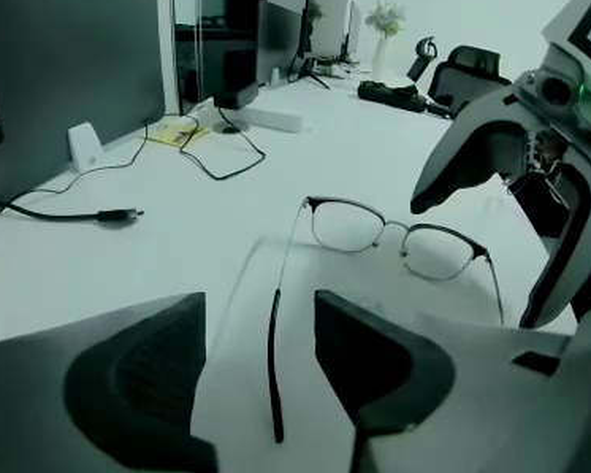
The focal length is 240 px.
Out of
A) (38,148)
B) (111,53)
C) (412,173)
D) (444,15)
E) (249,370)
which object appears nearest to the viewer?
(249,370)

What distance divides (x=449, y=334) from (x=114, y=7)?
484 mm

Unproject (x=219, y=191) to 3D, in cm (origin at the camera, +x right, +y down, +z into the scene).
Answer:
(-8.3, -4.8, 24.8)

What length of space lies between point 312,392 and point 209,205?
0.182 m

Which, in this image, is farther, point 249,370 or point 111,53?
point 111,53

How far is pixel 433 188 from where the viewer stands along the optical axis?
6.53 inches

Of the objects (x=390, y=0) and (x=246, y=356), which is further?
(x=390, y=0)

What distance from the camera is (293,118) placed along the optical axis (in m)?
0.372

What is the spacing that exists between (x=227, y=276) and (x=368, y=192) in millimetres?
192

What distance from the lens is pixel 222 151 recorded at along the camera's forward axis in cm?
31.3

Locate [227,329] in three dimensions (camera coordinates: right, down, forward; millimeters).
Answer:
(-42, 61, 152)

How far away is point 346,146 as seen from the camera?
0.370 meters

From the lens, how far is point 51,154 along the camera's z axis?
0.606 feet

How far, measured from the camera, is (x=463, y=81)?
1146 mm

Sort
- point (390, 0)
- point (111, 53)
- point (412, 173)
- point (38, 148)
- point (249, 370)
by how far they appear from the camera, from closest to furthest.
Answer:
point (249, 370)
point (38, 148)
point (111, 53)
point (412, 173)
point (390, 0)

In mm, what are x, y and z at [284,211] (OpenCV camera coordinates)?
(-11, -24, 240)

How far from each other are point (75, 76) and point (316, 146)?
35.0 centimetres

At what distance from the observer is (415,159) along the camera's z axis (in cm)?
37.2

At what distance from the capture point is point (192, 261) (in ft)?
0.596

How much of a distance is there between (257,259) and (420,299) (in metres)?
0.134

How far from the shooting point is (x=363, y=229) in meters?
0.238

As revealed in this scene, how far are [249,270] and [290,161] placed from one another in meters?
0.185

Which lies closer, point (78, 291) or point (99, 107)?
point (78, 291)
